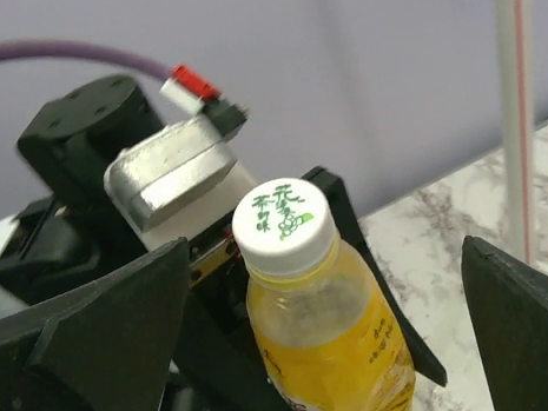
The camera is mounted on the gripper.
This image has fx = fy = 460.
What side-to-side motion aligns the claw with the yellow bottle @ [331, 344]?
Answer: right by 2 mm
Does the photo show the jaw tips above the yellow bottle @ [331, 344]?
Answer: yes
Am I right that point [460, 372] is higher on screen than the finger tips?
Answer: no
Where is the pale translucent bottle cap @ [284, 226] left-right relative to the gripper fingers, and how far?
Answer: left by 10 mm
